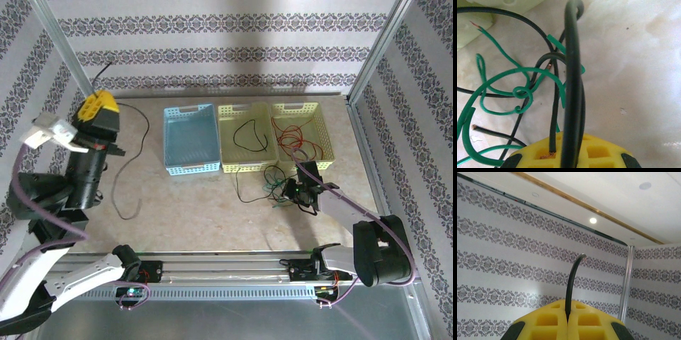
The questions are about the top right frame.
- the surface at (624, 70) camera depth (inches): 3.7
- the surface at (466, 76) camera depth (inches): 5.7
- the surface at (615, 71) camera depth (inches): 3.8
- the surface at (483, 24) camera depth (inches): 4.5
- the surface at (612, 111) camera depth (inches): 3.9
